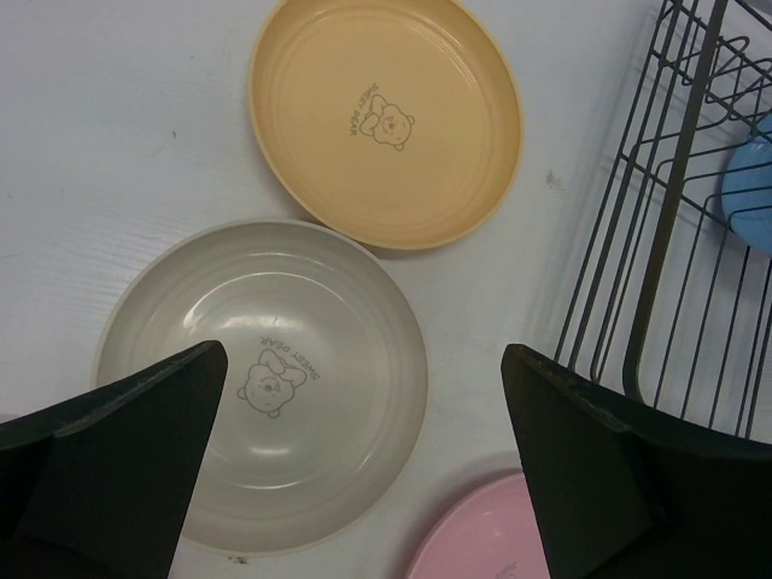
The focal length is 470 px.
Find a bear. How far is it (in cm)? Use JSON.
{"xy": [384, 123], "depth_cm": 34.1}
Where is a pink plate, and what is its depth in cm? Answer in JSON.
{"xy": [486, 539], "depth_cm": 33.6}
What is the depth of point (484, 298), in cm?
35.4
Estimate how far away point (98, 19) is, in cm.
29.1
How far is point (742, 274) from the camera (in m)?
0.441
